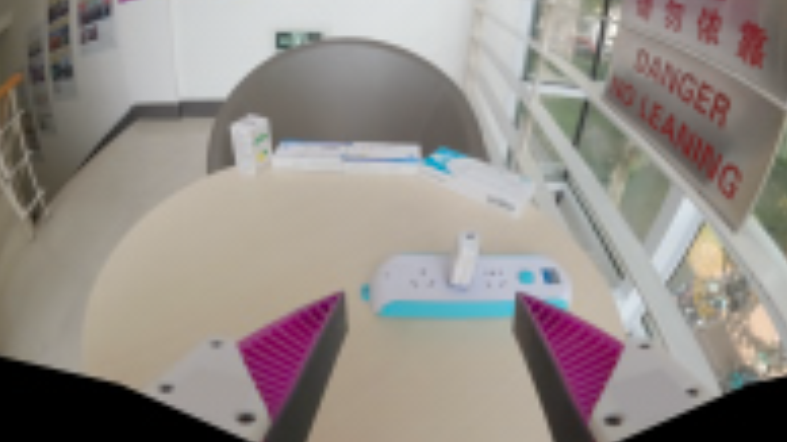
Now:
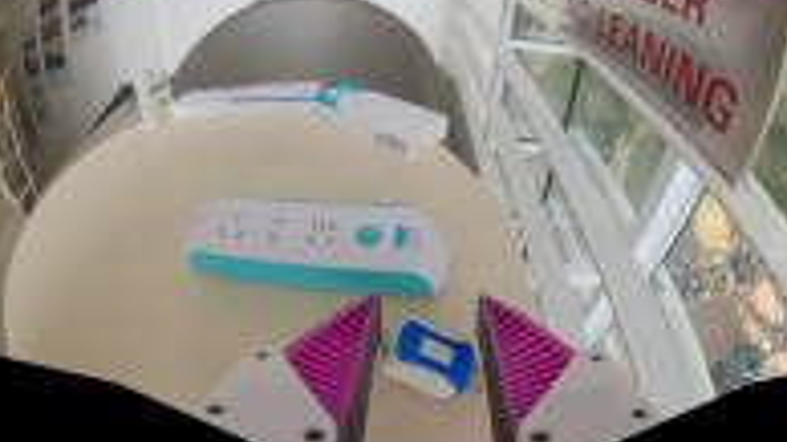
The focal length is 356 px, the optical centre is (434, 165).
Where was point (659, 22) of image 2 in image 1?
[691, 117]
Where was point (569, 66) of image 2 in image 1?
[574, 107]
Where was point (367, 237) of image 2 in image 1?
[526, 278]
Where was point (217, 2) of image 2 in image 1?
[237, 31]
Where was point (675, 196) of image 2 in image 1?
[677, 230]
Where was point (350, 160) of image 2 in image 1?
[471, 218]
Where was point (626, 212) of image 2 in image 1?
[635, 246]
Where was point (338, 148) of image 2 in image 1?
[457, 207]
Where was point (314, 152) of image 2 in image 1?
[439, 210]
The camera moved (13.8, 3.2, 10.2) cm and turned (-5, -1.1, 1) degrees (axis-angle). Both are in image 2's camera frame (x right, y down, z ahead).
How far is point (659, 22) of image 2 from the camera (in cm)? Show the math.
In image 1: (691, 117)
Lens distortion: too large to triangulate
Estimated depth ≈ 26.1 cm
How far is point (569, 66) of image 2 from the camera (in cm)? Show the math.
In image 1: (574, 107)
Lens distortion: too large to triangulate
Estimated depth ≈ 234.0 cm
